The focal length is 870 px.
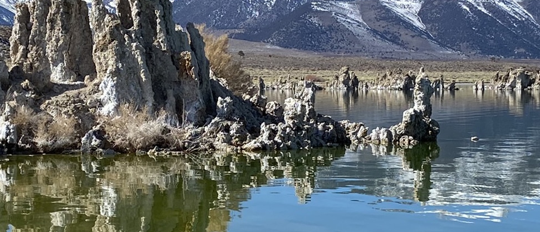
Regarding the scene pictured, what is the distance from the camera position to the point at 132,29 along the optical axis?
26198mm

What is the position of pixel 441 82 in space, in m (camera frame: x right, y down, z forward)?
(15.21, -2.92, 80.50)

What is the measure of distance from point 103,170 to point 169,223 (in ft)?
23.1

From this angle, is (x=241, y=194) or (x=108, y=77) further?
(x=108, y=77)

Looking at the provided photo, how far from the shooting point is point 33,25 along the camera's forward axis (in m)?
28.4

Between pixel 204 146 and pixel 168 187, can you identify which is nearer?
pixel 168 187

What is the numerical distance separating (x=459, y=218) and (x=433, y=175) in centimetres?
588

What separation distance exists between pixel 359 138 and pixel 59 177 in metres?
12.6

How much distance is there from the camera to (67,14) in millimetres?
28006

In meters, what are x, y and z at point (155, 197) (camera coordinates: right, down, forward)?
(-2.24, 1.59, 16.94)

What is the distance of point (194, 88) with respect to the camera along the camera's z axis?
26.7 meters

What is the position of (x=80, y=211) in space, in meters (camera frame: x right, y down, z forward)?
(-3.29, 1.65, 14.86)

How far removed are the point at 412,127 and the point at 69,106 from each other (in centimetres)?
1096

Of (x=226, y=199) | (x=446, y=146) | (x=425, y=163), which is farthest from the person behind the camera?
(x=446, y=146)

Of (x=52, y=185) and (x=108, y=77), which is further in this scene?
(x=108, y=77)

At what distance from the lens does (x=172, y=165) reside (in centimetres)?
2230

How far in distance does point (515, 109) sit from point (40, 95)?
32.0 meters

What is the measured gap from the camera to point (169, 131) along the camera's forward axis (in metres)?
25.5

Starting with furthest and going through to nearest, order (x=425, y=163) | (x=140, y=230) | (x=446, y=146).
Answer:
(x=446, y=146) → (x=425, y=163) → (x=140, y=230)

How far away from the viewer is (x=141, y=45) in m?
25.7

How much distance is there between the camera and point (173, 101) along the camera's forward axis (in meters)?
26.4

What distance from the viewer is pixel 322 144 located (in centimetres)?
2741

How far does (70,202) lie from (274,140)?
11.2 m
